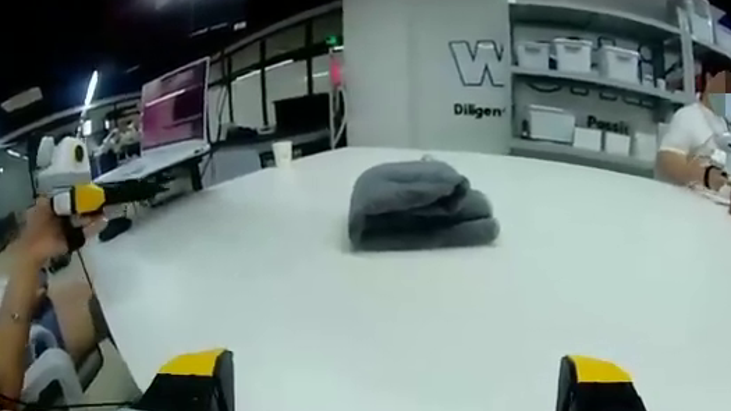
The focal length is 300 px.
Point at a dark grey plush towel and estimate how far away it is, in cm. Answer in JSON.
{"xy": [408, 204], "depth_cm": 36.2}
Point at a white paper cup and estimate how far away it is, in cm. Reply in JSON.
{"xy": [281, 148], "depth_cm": 95.2}
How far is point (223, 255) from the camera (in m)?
0.38
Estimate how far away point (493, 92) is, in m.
2.42
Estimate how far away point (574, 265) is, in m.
0.32
